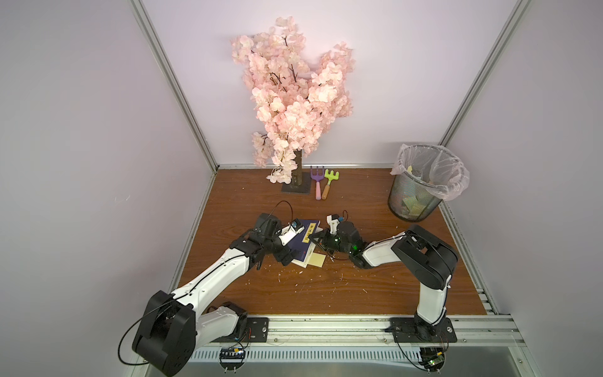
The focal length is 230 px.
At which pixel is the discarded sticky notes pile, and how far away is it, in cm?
(415, 208), 91.7 cm
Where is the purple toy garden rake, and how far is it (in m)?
(317, 177), 1.187 m
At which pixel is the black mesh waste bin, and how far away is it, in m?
(409, 199), 0.941 m
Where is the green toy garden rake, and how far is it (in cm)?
(330, 177), 118.9 cm
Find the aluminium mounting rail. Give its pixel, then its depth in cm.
(288, 340), 74.0 cm
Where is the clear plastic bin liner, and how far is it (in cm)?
(437, 169), 94.9 cm
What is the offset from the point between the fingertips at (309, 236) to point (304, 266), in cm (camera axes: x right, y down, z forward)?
-2.0, 11.3, -2.7
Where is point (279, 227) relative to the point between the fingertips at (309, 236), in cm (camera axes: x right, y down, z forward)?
-10.4, -5.6, -12.0
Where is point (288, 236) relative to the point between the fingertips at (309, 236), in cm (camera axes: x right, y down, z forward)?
-6.9, -3.3, -16.0
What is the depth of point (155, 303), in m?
0.421
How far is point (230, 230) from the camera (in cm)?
99.9
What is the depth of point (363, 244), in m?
0.765
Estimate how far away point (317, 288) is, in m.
0.840
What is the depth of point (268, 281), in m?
0.864
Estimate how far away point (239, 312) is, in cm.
65.5
